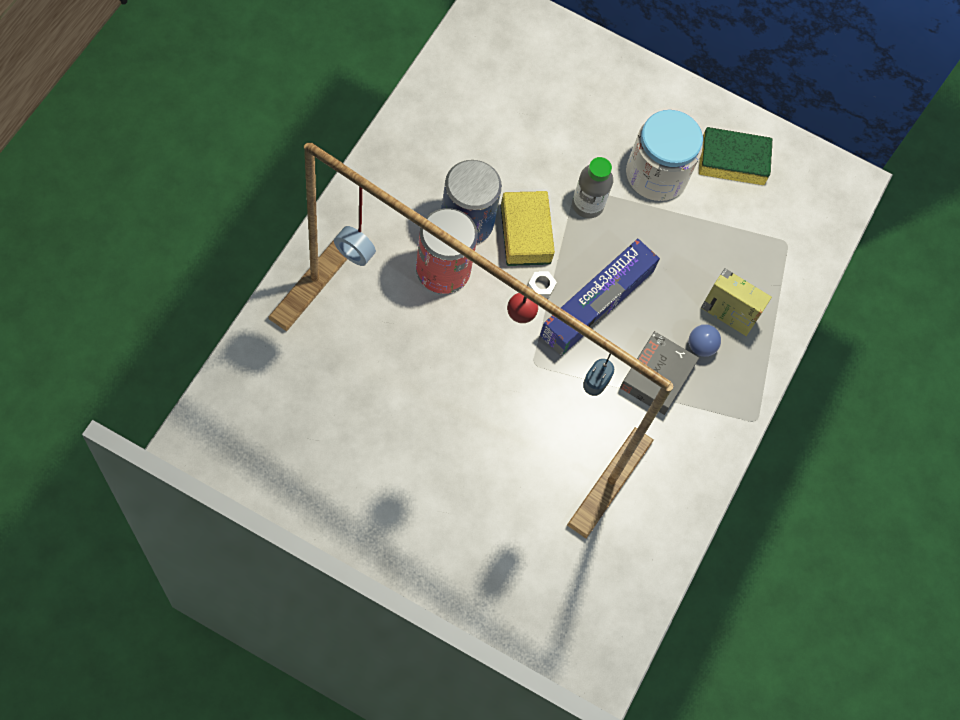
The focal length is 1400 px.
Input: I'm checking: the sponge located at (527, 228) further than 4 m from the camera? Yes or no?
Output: No.
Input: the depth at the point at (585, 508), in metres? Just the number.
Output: 1.76
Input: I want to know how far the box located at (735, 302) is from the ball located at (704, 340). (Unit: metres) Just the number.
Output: 0.06
